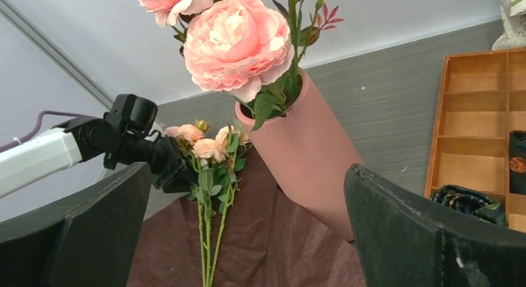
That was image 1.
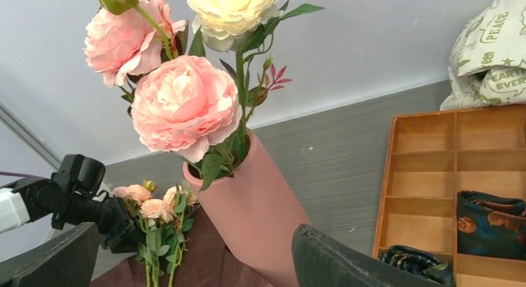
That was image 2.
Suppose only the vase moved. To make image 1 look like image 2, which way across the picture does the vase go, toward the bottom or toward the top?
toward the bottom
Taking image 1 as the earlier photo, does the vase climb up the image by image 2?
no
